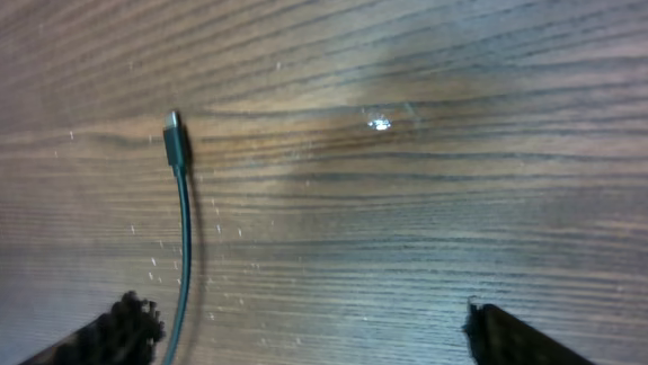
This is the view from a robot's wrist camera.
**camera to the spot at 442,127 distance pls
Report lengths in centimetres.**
15.6

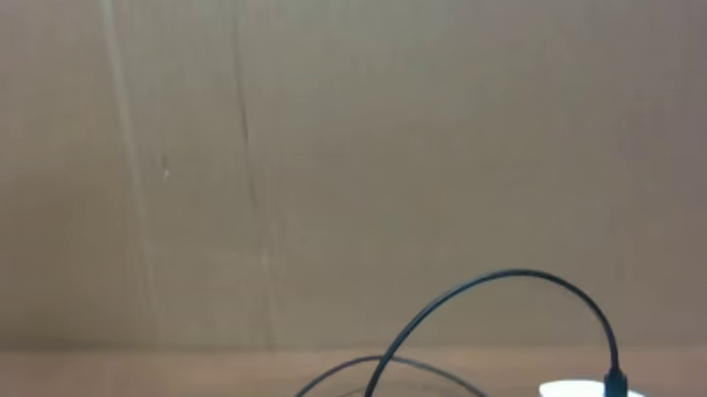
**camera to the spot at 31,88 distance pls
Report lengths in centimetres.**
63.4

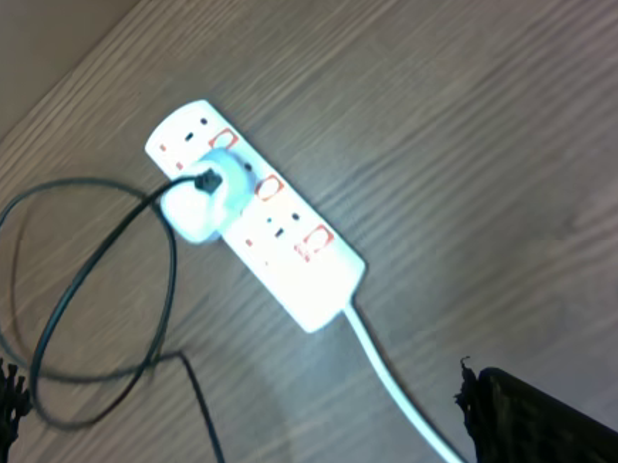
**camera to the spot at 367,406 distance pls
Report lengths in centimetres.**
35.7

